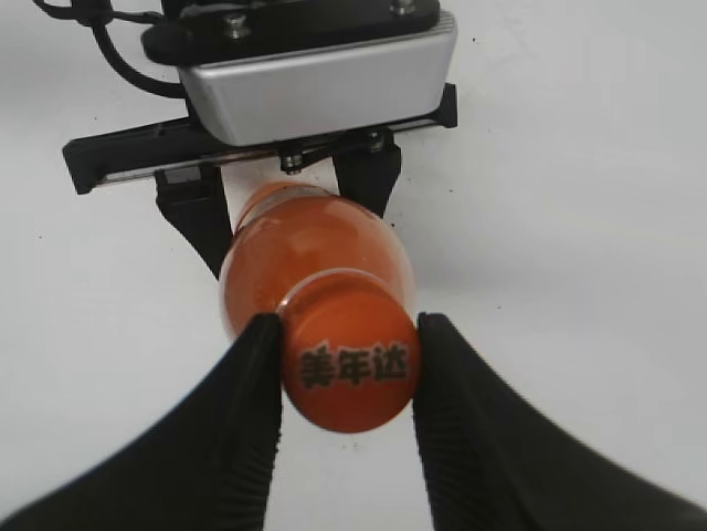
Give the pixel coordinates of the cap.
350,358
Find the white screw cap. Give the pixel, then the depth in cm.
No white screw cap in view, so I can't say.
